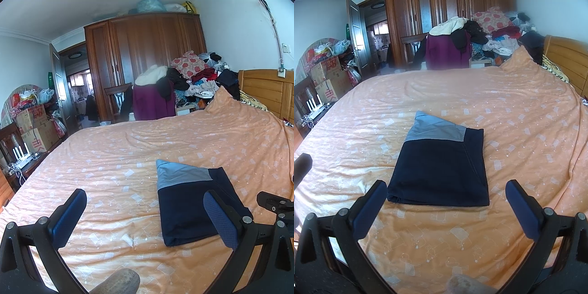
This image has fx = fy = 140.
[request] How far is the folded garment at (440, 167) from where the picture was taken?
[A] 194 millimetres
[B] 395 millimetres
[reply] B
[request] Is point (509, 57) or is the bed at (526, 126) the farther one from the camera?
[A] the bed at (526, 126)
[B] point (509, 57)
[reply] B
[request] Which object lies further away from the lens, point (334, 97) or point (522, 124)?
[A] point (522, 124)
[B] point (334, 97)
[reply] B
[request] Looking at this photo, is point (428, 262) farther from the camera than point (493, 82)?
[A] Yes
[B] No
[reply] B
[request] Which one is more in the foreground, point (427, 46) or point (451, 260)?
[A] point (427, 46)
[B] point (451, 260)
[reply] B
[request] Now find how far the folded garment at (440, 167) is from point (451, 260).
[A] 173 millimetres
[B] 250 millimetres
[reply] B
